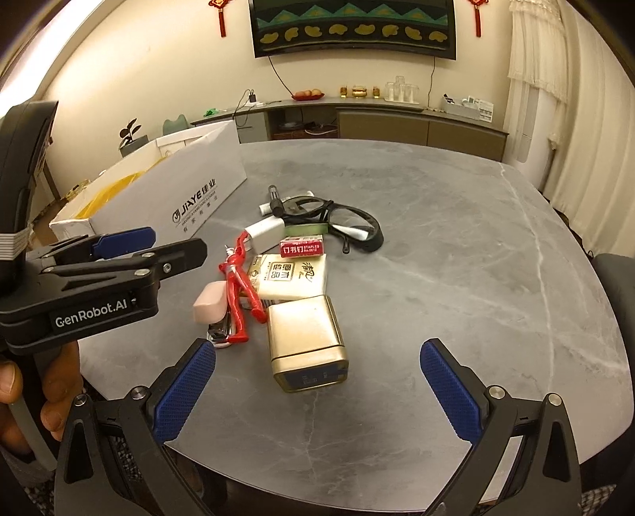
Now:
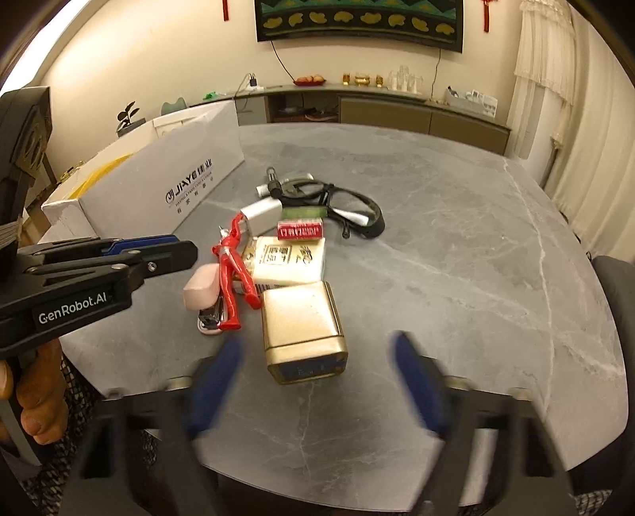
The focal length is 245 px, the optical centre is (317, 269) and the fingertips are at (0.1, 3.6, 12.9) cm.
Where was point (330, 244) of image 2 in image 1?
[331, 259]
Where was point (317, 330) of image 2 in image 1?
[319, 341]
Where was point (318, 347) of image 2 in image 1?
[320, 357]
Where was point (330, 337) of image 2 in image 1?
[331, 347]
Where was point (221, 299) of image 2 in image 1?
[229, 314]
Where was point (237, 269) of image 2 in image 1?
[243, 286]
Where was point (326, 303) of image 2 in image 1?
[327, 315]
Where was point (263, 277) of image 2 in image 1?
[268, 292]
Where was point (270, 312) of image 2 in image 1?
[275, 325]
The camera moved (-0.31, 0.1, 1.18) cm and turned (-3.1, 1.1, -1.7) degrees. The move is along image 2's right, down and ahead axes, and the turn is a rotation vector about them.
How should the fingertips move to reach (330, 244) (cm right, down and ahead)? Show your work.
Match in image 1: (331, 259)
Lens distortion: small
With the camera's turn undone = (331, 259) rotated by (3.1, -1.1, 1.7) degrees = (327, 246)
Parallax in x = 327 − 330 = -3 px, too small to triangulate
Depth by eye ≈ 25.0 cm
Right of the camera = (x − centre x) × depth ÷ focal length = (330 − 317) × 25.0 ÷ 245 = 1.3 cm
Down from the camera = (y − centre y) × depth ÷ focal length = (244 − 269) × 25.0 ÷ 245 = -2.6 cm
Offset = (right, down, depth) − fingertips = (1.3, -2.6, 25.0) − (0.1, 3.6, 12.9) = (1.2, -6.2, 12.1) cm
Between the fingers? no
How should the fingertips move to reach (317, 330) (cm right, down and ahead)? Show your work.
Match in image 1: (319, 341)
Lens distortion: small
With the camera's turn undone = (319, 341) rotated by (3.1, -1.1, 1.7) degrees = (312, 327)
Parallax in x = 312 − 317 = -5 px, too small to triangulate
Depth by eye ≈ 13.6 cm
Right of the camera = (x − centre x) × depth ÷ focal length = (317 − 317) × 13.6 ÷ 245 = 0.0 cm
Down from the camera = (y − centre y) × depth ÷ focal length = (330 − 269) × 13.6 ÷ 245 = 3.4 cm
Offset = (right, down, depth) − fingertips = (0.0, 3.4, 13.6) − (0.1, 3.6, 12.9) = (-0.1, -0.2, 0.7) cm
Between the fingers? maybe
